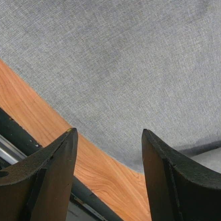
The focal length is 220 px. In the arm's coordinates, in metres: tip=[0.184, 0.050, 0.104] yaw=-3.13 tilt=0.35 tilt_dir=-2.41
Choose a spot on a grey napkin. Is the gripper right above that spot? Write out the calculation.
Grey napkin: pixel (134, 58)
Spot straight below the gripper: (85, 68)
Gap right in the picture: about 0.054 m
Gap up in the picture: about 0.005 m
Picture right, in the arm's axes = (cos(yaw), sin(yaw)) = (cos(-3.13), sin(-3.13)) = (-1.000, -0.012)
Picture up, in the arm's axes = (-sin(yaw), cos(yaw)) = (0.012, -1.000)
Move = gap right * picture right + gap up * picture up = 0.054 * (-1.000, -0.012) + 0.005 * (0.012, -1.000) = (-0.054, -0.006) m
New position = tip + move = (0.184, 0.050) + (-0.054, -0.006) = (0.130, 0.044) m
Distance to move = sqrt((-0.054)^2 + (-0.006)^2) = 0.054 m
Lined up (within 0.02 m)? 0.054 >= 0.02, so no
